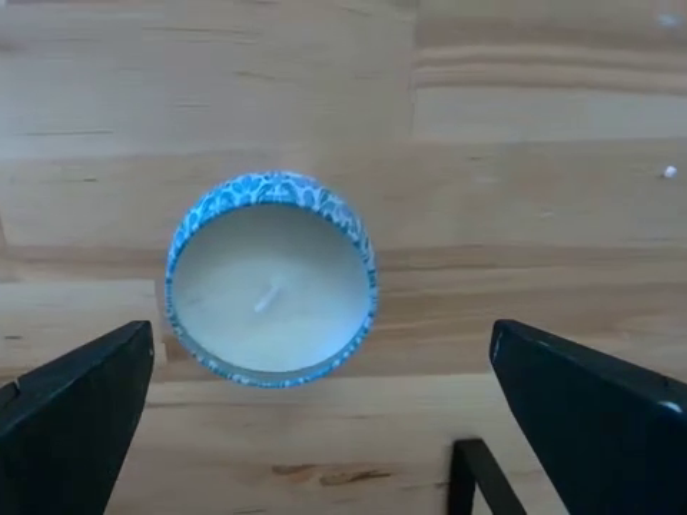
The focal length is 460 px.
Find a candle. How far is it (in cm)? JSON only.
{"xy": [268, 279], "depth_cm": 13.9}
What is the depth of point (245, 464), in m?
0.20
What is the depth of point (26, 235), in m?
0.16
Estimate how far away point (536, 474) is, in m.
0.20
